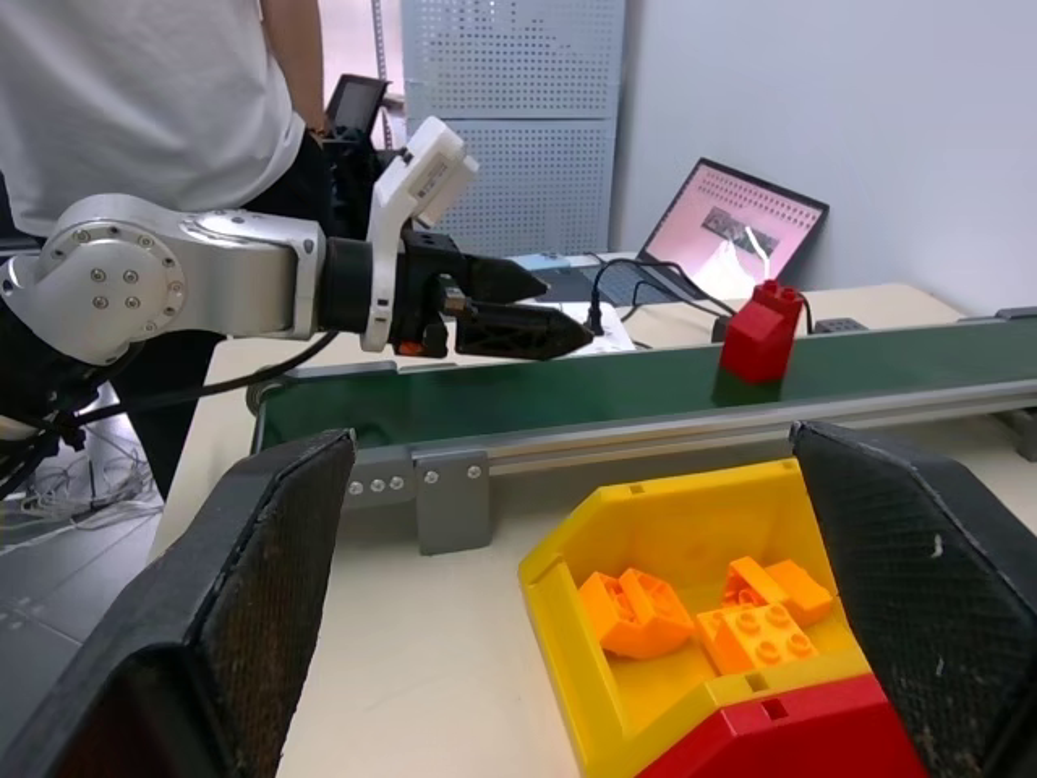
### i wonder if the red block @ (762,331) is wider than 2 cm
yes

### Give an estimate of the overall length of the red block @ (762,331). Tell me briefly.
Physically, the red block @ (762,331) is about 6.4 cm in length.

